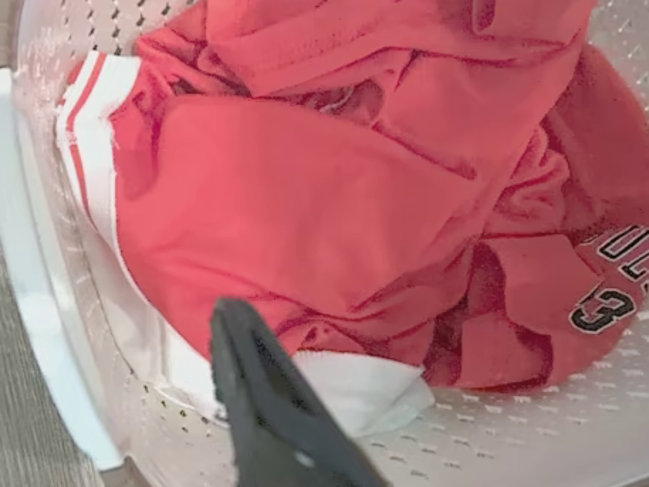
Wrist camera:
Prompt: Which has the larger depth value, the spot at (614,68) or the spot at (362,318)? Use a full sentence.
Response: In this photo, of the spot at (614,68) and the spot at (362,318), the more distant one is the spot at (614,68).

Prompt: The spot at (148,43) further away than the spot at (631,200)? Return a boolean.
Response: false

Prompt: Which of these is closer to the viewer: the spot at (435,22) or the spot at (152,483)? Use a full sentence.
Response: The spot at (435,22) and the spot at (152,483) differ in depth, and the closer of them is the spot at (152,483).

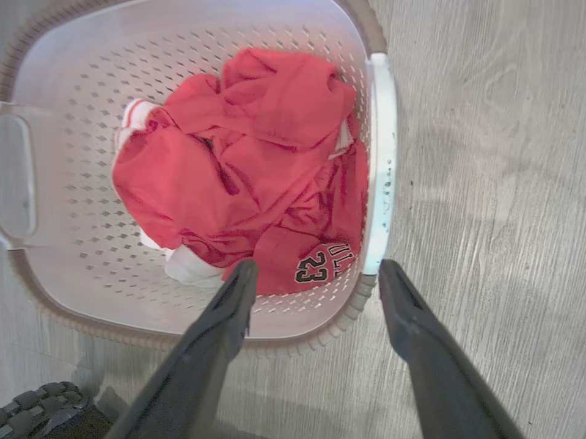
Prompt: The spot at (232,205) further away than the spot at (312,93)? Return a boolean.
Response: true

